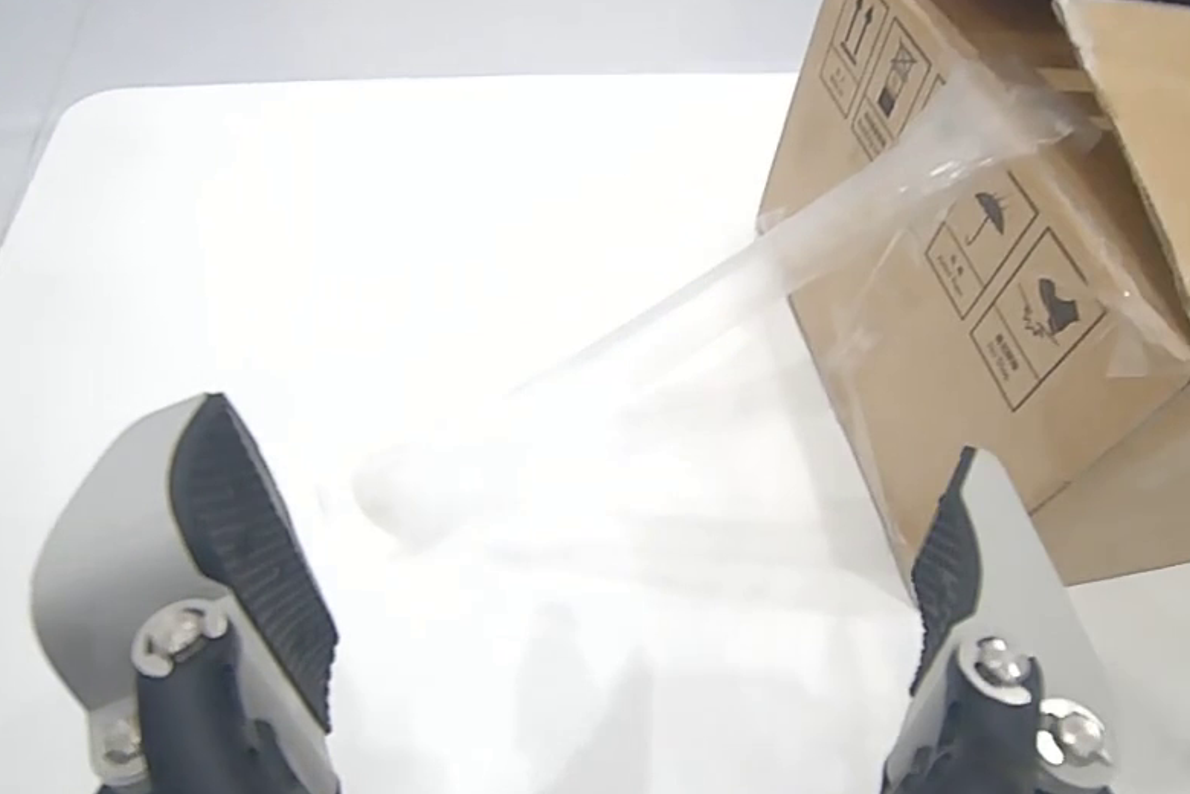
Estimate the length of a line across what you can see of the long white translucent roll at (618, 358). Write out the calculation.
Real size ≈ 28.6 cm
Endpoints: (371, 518), (1041, 87)
Size in pixels = √((1041 - 371)² + (518 - 87)²) = 797 px
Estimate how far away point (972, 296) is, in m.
0.238
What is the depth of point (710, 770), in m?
0.259
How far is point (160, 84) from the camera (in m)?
1.490
